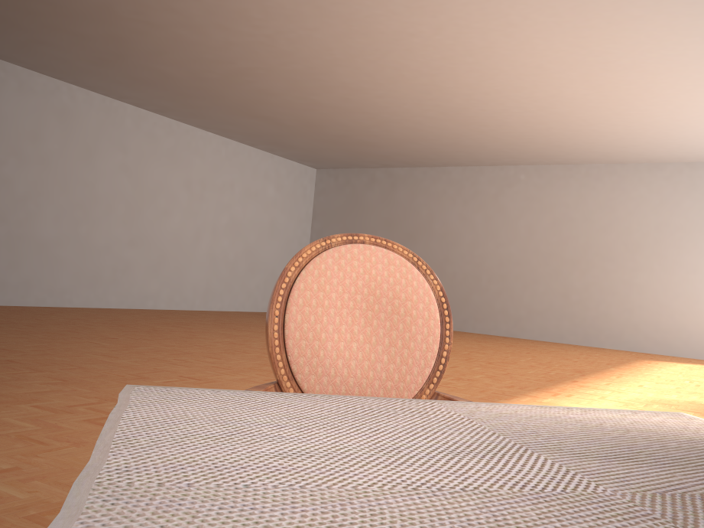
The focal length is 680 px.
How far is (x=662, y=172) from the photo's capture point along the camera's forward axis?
14232 millimetres

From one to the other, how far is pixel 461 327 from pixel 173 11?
10356 mm

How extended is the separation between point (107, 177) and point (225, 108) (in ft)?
8.57

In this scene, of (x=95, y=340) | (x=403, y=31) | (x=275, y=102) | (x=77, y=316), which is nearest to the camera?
(x=95, y=340)

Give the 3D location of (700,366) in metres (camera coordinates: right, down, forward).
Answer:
(6.03, 1.77, 11.69)

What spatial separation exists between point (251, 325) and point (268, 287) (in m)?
5.52

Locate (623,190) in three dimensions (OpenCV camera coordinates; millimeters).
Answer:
(5840, -1569, 14602)

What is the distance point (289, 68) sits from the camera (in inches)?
402

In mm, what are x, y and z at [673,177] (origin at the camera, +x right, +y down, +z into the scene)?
(6688, -1786, 14104)

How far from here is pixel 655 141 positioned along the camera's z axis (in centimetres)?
1253

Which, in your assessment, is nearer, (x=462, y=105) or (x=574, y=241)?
(x=462, y=105)

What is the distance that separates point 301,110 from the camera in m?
12.6

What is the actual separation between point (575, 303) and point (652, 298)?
1.58m

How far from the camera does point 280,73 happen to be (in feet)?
34.3

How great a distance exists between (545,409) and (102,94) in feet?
43.5

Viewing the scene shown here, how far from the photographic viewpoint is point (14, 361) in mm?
5342

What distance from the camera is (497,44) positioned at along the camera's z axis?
849 centimetres

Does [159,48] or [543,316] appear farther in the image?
[543,316]

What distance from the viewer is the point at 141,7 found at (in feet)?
27.4

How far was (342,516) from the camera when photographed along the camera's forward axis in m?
0.41

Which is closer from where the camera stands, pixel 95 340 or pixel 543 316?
pixel 95 340

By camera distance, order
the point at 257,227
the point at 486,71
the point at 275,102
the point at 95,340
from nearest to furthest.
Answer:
1. the point at 95,340
2. the point at 486,71
3. the point at 275,102
4. the point at 257,227

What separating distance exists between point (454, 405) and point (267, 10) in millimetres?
7979
